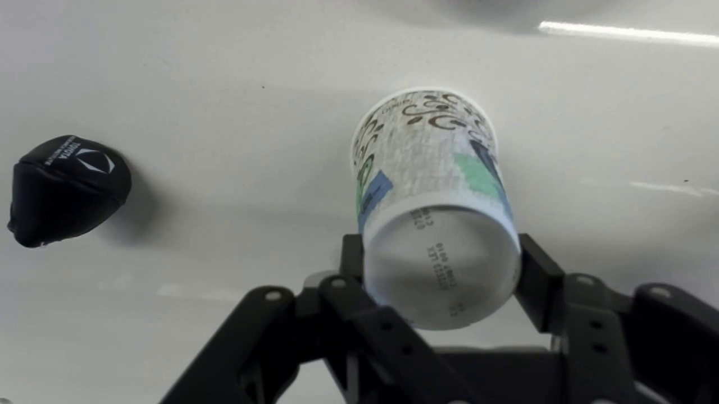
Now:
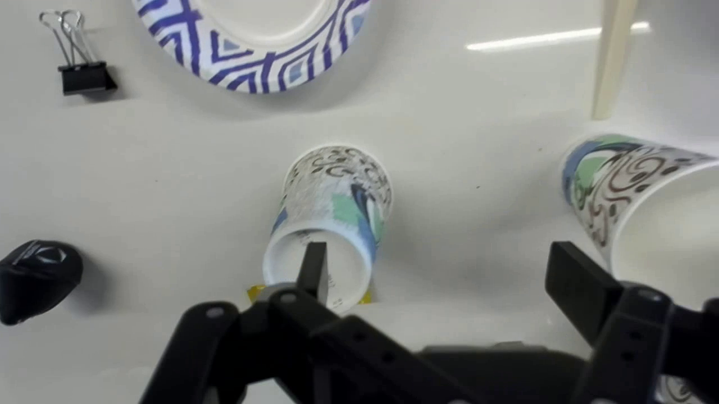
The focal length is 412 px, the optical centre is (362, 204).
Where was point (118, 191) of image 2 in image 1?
[205, 90]
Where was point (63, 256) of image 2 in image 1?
[111, 165]
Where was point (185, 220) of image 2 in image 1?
[288, 148]
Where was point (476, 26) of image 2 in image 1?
out of view
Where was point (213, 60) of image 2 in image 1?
out of view
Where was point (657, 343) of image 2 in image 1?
on the gripper
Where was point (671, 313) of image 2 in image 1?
on the gripper
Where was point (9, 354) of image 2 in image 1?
[1, 275]
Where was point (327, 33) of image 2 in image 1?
out of view
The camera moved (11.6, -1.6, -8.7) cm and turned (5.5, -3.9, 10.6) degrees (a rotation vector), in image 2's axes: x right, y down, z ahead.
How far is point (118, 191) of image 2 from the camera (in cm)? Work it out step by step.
Match in image 1: (205, 90)
Lens distortion: small
Corrected for the turn = (205, 90) rotated by (-5.5, 3.9, -10.6) degrees = (225, 160)
Parallax in x = 225 - 118 = 107 px
Pixels from centre = 225 - 362 = -137 px
Depth = (focal length × move right - pixels from centre × move ahead) / parallax = (412 × 11.6 - (-137) × (-8.7)) / 107 = (4779.2 - 1191.9) / 107 = 3587.3 / 107 = 33.5 cm
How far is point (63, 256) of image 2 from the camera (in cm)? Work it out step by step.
Match in image 1: (111, 165)
Lens distortion: small
Corrected for the turn = (111, 165) rotated by (-5.5, 3.9, -10.6) degrees = (149, 248)
Parallax in x = 149 - 63 = 86 px
Pixels from centre = 149 - 362 = -213 px
Depth = (focal length × move right - pixels from centre × move ahead) / parallax = (412 × 11.6 - (-213) × (-8.7)) / 86 = (4779.2 - 1853.1) / 86 = 2926.1 / 86 = 34.0 cm
